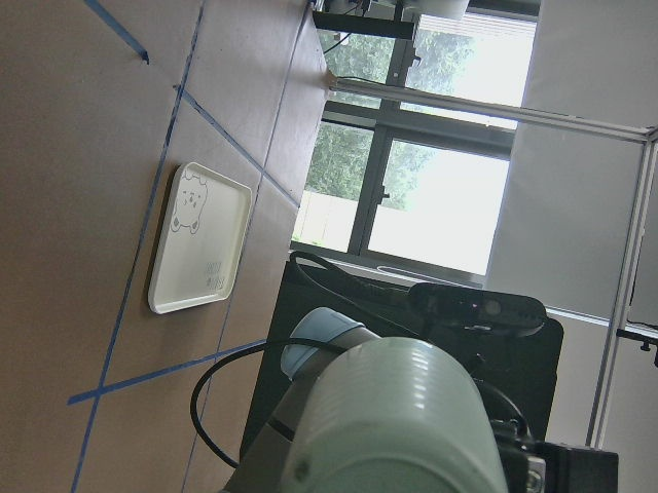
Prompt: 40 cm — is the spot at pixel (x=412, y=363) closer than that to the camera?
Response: Yep.

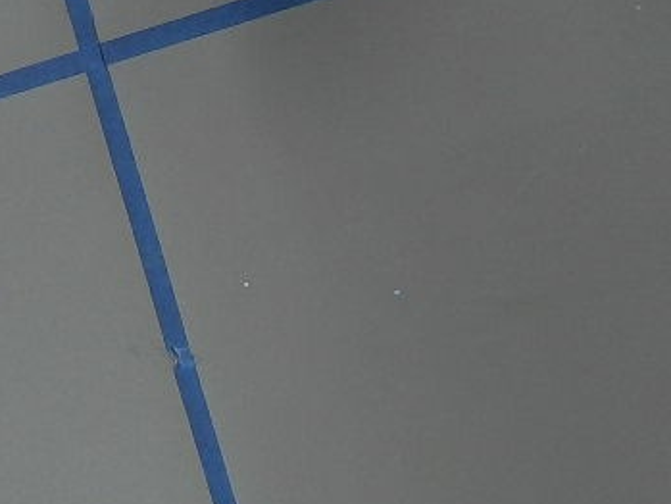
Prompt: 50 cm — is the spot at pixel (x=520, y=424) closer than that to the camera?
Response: Yep.

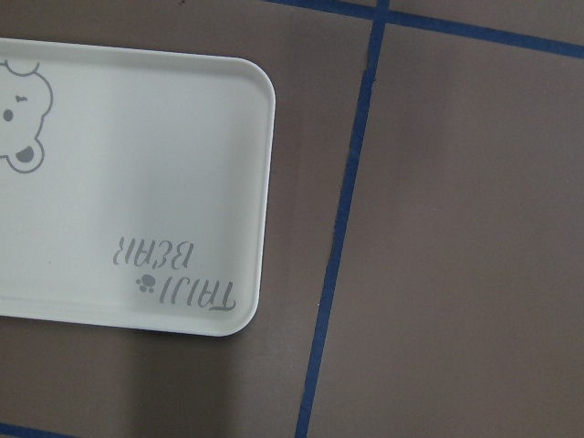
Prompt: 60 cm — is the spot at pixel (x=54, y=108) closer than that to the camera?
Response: Yep.

